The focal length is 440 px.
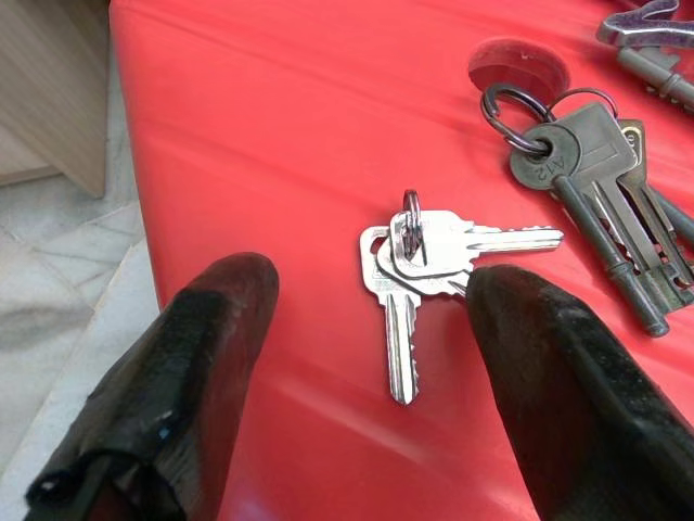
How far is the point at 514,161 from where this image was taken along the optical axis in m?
0.12

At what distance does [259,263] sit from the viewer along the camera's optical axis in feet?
0.35

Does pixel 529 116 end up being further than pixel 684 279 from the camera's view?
Yes

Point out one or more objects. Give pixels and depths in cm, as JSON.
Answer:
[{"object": "silver keys", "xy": [419, 266], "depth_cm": 11.2}]

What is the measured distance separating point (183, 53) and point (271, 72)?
33 mm

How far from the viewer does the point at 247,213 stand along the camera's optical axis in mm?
124

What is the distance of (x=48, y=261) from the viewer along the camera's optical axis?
0.63m

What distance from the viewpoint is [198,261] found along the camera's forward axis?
0.12 meters

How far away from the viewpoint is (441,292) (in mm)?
112

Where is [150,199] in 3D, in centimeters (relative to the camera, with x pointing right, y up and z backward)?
(-5.8, 1.6, -12.9)

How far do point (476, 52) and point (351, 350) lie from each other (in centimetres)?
10.8

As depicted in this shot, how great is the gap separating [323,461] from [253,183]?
77mm

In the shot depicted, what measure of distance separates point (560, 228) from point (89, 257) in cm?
66.3

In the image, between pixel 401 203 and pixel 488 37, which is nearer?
pixel 401 203

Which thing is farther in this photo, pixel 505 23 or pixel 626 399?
pixel 505 23

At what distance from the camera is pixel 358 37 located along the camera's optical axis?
0.15 meters

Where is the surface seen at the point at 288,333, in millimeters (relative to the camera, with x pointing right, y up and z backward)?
(-14, -20, -110)

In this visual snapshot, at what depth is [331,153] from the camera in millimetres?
131
